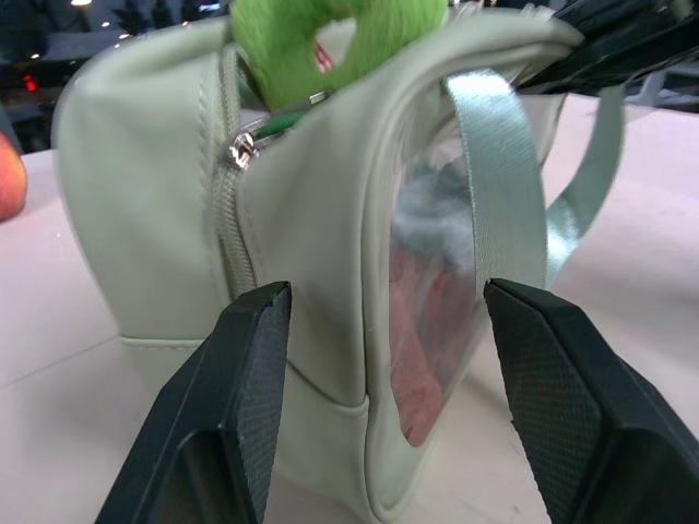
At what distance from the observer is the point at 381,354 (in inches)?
4.17

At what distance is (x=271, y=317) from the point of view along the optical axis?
0.281ft

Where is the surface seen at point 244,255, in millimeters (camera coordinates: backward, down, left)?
(-116, -3, 28)

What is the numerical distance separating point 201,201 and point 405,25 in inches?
2.64

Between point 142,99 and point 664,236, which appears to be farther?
point 664,236

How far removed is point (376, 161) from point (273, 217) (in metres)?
0.032

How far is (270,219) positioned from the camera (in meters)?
0.109

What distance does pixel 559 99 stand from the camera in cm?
16.7

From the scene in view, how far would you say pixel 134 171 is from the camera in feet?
0.385

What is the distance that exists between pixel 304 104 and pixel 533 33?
0.069m

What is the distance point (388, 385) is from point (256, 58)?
0.092 metres

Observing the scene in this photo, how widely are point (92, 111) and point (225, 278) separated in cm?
5.8

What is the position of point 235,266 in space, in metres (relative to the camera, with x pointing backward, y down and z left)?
(-0.118, 0.000, 0.031)

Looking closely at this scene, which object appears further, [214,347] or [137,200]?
[137,200]

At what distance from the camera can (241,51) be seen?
11.2cm

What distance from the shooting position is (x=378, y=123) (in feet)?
0.299

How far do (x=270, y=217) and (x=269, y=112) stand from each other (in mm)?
29

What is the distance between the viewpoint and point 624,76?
14.8 cm

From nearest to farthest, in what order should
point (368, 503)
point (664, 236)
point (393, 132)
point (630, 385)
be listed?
point (630, 385)
point (393, 132)
point (368, 503)
point (664, 236)

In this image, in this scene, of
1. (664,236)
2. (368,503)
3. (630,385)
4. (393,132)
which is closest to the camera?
(630,385)

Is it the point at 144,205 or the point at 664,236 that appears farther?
the point at 664,236

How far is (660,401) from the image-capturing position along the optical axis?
6.1 cm

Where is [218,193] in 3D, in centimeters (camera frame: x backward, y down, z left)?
(-11.4, -1.9, 3.4)
